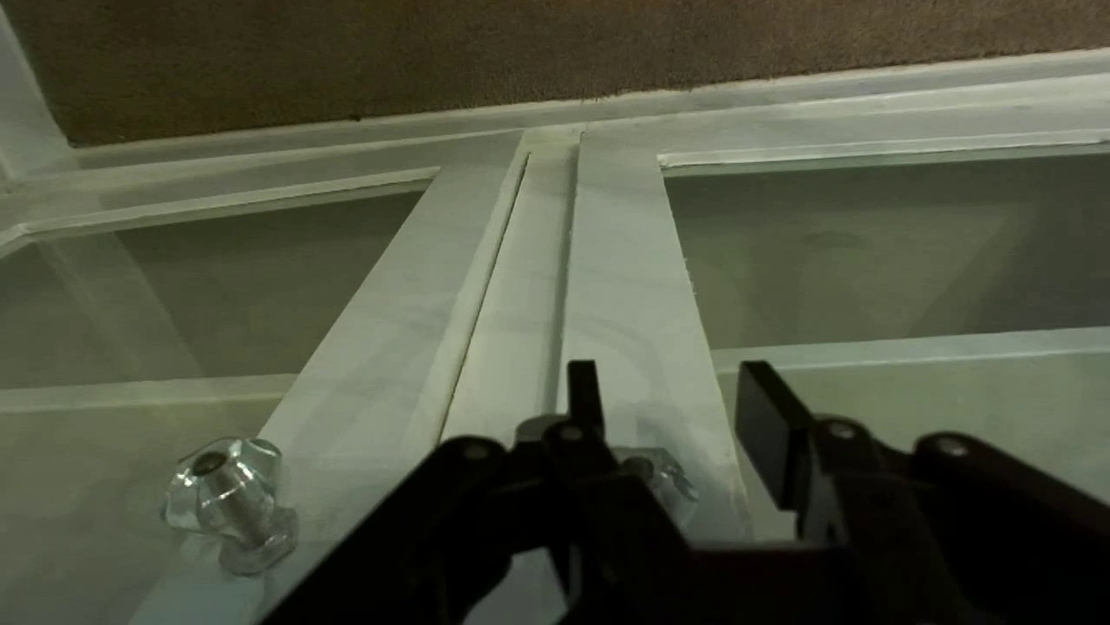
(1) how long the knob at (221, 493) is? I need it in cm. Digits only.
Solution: 3.7
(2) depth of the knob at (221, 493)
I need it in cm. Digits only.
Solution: 15.9
